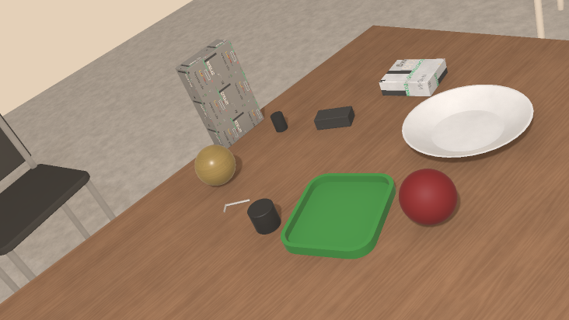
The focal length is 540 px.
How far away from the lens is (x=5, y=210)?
6.748ft

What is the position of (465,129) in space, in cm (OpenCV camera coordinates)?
(25.4, -4.3, 76.7)

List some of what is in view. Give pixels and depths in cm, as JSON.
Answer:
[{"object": "plate", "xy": [467, 120], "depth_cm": 78.1}, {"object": "cap", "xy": [279, 121], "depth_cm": 93.5}, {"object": "ball", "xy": [214, 165], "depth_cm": 83.7}, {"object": "block", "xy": [334, 118], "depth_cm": 88.4}]

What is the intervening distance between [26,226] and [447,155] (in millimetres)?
1660

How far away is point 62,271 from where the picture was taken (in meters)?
0.84

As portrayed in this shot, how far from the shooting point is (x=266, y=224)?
729 mm

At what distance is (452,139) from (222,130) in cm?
39.4

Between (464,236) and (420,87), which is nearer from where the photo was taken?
(464,236)

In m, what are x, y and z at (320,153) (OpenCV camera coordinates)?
(0.057, -0.010, 0.852)

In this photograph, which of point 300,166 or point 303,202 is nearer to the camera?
point 303,202

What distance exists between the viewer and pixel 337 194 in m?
0.75

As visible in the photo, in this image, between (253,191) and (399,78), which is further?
(399,78)

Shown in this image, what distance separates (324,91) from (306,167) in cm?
23.0

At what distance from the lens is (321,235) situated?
2.284 feet

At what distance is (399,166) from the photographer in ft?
2.49

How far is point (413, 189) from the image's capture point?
2.030ft

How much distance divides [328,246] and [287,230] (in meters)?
0.07

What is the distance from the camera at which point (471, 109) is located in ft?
2.62
